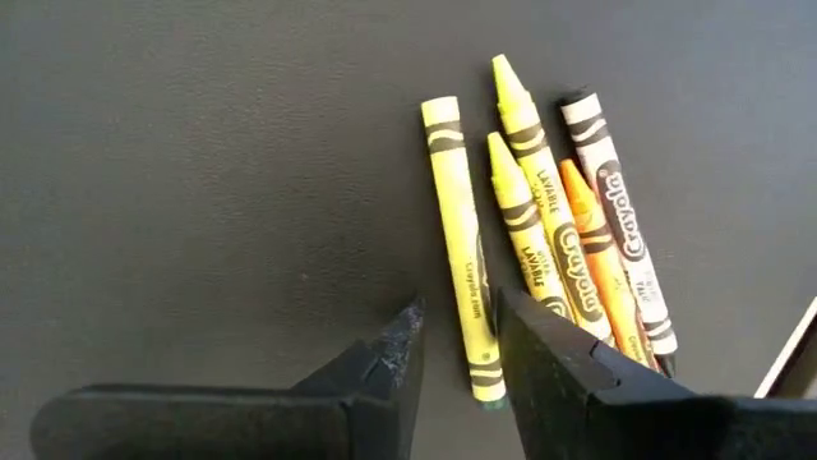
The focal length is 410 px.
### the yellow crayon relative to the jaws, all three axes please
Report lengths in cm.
It's 0.2 cm to the right, 1.6 cm up and 0.3 cm back.

